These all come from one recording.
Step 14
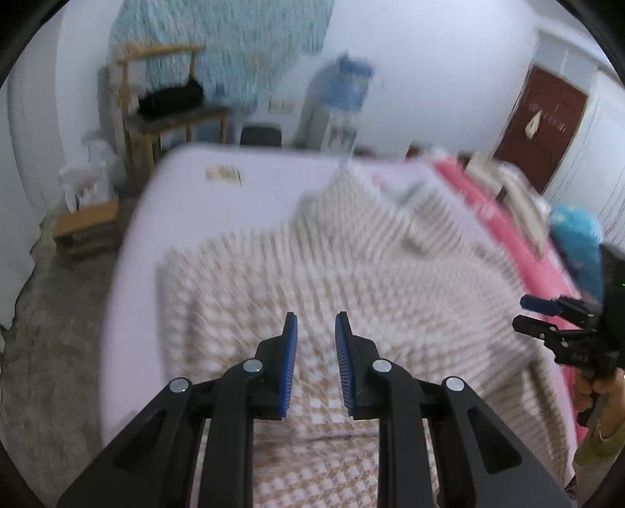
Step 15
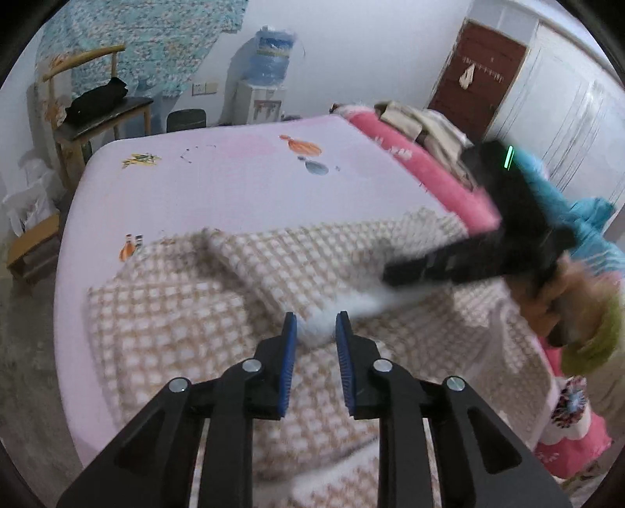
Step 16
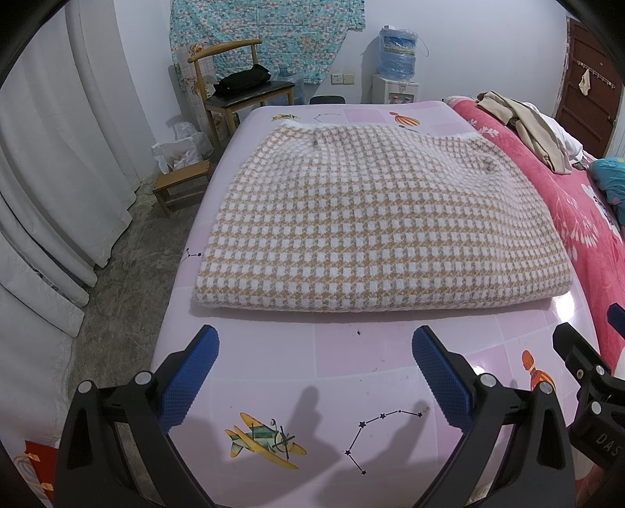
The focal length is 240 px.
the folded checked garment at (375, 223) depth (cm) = 21.1
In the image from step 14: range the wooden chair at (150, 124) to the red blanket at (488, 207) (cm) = 105.9
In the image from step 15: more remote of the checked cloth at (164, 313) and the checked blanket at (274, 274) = checked blanket
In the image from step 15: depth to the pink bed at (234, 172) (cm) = 31.7
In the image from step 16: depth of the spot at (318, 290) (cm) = 20.2
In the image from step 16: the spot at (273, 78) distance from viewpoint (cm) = 125.0
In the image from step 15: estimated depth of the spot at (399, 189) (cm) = 38.3
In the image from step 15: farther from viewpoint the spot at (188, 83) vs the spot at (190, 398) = spot at (188, 83)
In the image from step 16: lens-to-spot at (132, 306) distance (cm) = 77.7
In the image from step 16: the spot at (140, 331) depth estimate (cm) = 71.5
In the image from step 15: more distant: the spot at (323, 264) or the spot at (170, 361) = spot at (323, 264)
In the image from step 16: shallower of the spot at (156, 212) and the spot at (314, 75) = spot at (156, 212)
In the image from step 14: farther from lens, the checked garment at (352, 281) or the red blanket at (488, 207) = red blanket
